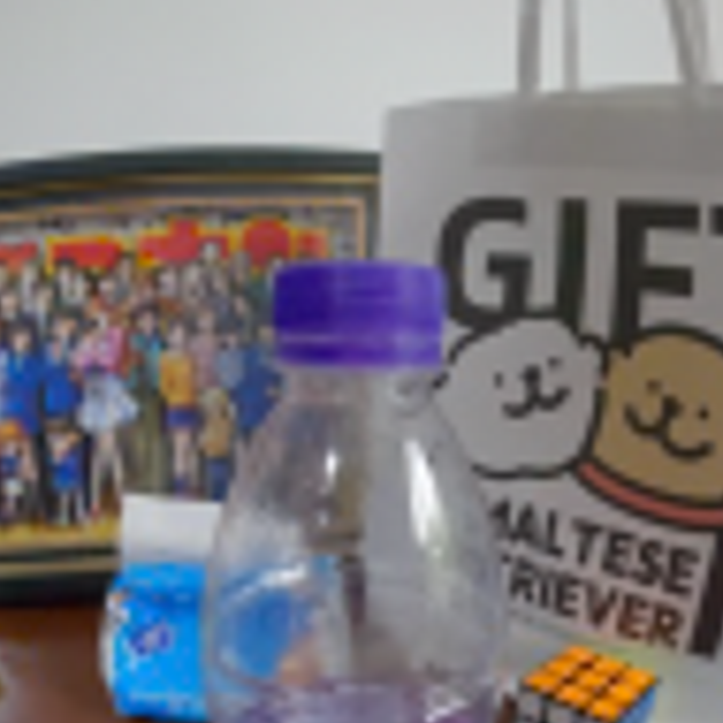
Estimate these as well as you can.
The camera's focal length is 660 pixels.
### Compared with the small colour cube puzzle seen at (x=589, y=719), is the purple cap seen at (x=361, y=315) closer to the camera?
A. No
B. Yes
B

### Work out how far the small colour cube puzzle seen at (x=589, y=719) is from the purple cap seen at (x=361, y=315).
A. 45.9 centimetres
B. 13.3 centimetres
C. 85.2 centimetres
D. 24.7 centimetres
D

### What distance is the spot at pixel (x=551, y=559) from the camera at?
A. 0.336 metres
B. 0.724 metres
A

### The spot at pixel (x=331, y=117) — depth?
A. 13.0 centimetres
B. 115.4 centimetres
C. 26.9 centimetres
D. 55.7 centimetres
D

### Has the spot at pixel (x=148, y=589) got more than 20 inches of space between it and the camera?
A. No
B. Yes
A

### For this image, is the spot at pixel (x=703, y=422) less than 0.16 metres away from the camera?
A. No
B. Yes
A

